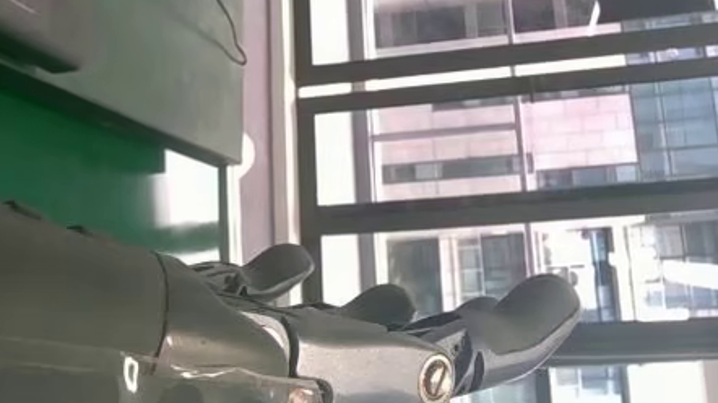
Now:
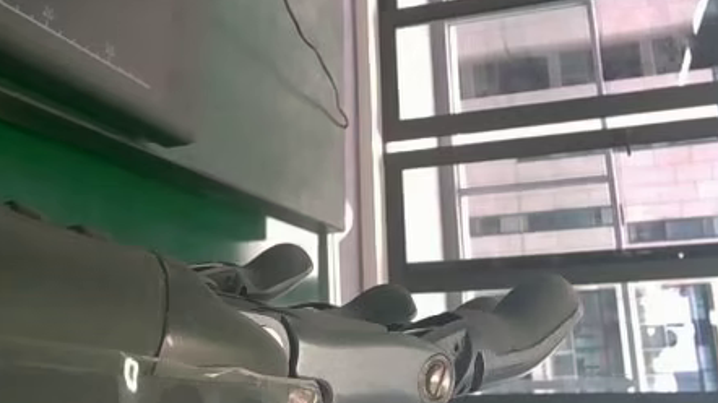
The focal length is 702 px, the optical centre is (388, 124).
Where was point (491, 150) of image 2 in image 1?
[404, 95]
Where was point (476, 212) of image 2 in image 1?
[391, 158]
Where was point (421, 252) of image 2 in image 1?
[333, 195]
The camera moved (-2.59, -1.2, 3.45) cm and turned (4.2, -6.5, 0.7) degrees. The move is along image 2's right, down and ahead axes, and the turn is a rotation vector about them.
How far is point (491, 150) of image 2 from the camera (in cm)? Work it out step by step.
Same point in image 1: (404, 95)
Lens distortion: small
With the camera's turn undone = (404, 95) rotated by (-4.2, 6.5, -0.7) degrees = (484, 146)
Parallax in x = 484 - 491 = -7 px, too small to triangulate
Estimated depth ≈ 264.6 cm
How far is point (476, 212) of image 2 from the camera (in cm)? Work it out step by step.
Same point in image 1: (391, 158)
Lens distortion: small
With the camera's turn undone = (391, 158) rotated by (-4.2, 6.5, -0.7) degrees = (472, 210)
Parallax in x = 472 - 476 = -4 px, too small to triangulate
Estimated depth ≈ 261.3 cm
